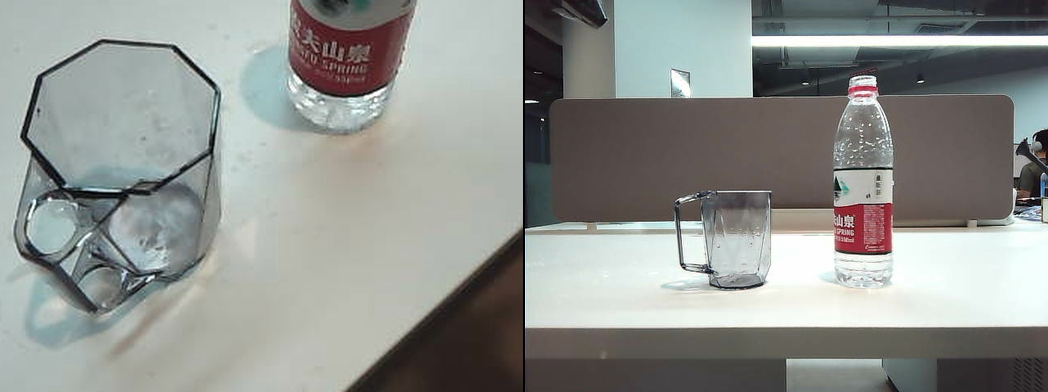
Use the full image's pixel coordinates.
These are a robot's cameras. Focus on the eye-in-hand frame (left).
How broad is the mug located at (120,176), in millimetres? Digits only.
81
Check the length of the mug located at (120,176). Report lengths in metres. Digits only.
0.134
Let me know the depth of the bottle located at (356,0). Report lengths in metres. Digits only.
0.321
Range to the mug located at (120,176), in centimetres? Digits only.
38.0
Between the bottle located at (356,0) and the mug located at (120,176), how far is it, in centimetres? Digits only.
15.9
